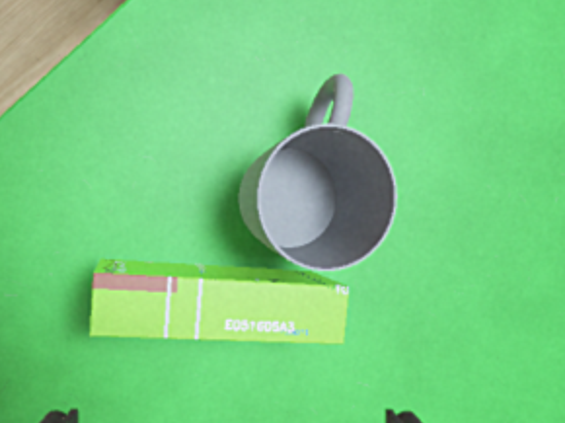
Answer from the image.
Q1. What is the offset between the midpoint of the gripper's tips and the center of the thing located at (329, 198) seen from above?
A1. Around 9 centimeters.

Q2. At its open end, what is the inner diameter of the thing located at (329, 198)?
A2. Around 7 centimeters.

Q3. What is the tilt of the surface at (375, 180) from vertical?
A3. Around 3 deg.

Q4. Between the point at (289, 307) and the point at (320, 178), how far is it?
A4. Around 10 centimeters.

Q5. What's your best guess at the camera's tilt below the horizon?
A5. Around 75 deg.

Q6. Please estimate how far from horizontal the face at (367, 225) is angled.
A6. Around 87 deg.

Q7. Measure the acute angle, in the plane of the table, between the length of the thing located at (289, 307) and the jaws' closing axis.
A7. Around 4 deg.

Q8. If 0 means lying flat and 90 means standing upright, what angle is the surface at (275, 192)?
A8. Around 0 deg.

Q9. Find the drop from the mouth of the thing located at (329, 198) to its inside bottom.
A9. Around 7 centimeters.

